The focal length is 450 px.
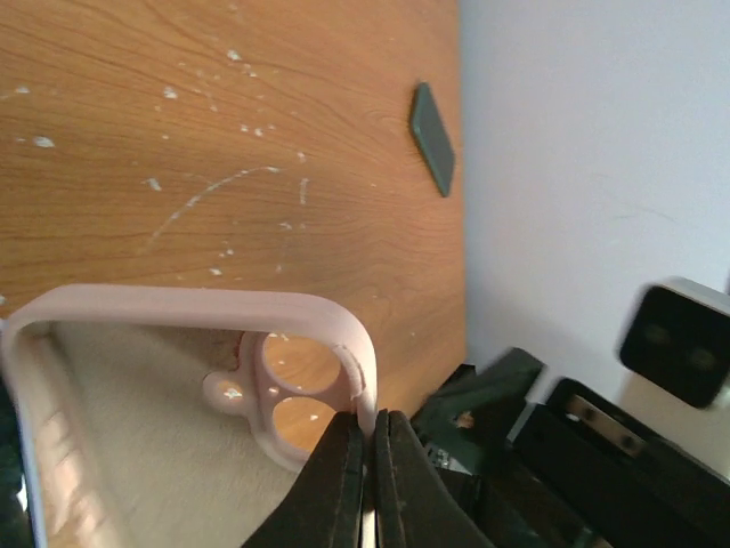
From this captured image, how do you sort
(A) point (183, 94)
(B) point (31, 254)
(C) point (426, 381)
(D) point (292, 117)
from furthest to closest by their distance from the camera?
(C) point (426, 381)
(D) point (292, 117)
(A) point (183, 94)
(B) point (31, 254)

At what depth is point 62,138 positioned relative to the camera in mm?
172

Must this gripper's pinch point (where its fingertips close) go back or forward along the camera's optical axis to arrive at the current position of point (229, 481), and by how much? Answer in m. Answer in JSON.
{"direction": "forward", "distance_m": 0.022}

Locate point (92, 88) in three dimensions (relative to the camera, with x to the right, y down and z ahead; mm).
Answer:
(-110, -77, 182)

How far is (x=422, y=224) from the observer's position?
0.53 m

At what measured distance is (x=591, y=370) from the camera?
0.67 m

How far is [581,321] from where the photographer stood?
0.67 meters

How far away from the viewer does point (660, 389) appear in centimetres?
18.8

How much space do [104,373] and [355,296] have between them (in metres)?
0.29

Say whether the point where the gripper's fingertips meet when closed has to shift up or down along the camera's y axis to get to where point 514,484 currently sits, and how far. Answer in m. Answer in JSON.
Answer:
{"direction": "down", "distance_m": 0.067}

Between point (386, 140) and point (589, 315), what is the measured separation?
1.422 feet

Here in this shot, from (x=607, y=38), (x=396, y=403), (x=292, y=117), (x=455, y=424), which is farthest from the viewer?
(x=607, y=38)

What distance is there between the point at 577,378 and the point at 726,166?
347mm

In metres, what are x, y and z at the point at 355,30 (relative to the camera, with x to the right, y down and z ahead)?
(-0.005, -0.210, 0.379)

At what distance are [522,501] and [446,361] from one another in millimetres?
420

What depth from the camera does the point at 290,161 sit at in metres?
0.30

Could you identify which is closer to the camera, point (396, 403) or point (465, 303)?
point (396, 403)

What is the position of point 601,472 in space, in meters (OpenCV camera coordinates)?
(0.106, 0.087, 0.196)

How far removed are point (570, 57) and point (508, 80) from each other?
0.09 m

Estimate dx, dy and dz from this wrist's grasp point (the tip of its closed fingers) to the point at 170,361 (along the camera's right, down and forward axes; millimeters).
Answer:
(-45, -15, 7)

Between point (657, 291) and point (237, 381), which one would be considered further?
point (657, 291)

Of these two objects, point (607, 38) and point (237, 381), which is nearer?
point (237, 381)

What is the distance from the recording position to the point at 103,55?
0.18 meters

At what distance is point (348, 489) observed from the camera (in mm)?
64

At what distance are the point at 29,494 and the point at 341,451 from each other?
0.14m

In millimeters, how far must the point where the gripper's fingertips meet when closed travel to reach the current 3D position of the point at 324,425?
263

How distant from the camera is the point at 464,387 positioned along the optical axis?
0.19 metres
